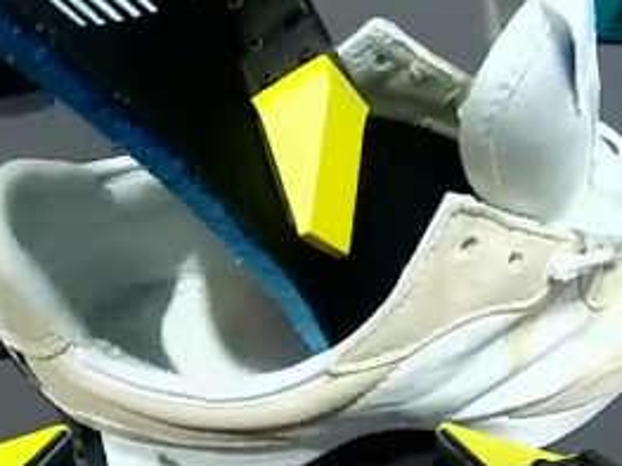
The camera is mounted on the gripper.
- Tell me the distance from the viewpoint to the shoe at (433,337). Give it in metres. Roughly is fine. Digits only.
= 0.11
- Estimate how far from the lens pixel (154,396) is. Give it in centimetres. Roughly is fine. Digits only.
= 11
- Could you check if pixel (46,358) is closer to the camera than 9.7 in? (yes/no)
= Yes.
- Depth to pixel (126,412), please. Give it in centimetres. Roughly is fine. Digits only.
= 11
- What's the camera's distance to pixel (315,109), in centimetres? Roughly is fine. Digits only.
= 11
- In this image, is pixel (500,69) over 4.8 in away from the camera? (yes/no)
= No.
